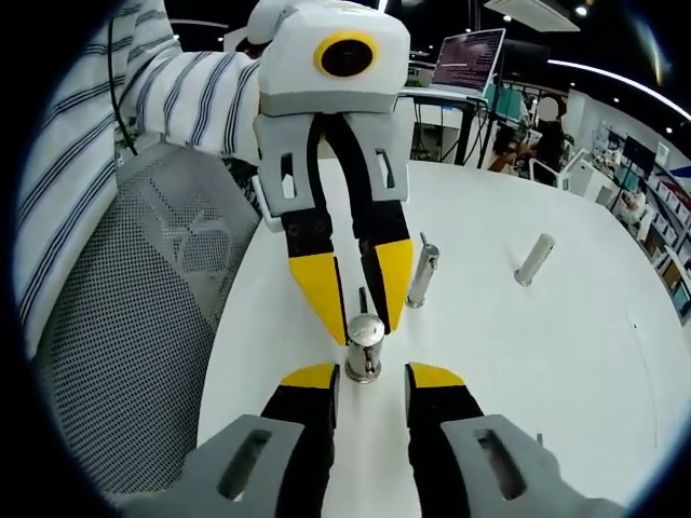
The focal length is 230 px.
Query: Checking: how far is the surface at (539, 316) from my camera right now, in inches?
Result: 7.3
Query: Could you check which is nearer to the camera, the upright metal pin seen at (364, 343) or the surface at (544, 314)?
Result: upright metal pin seen at (364, 343)
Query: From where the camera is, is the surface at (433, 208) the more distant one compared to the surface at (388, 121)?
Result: yep
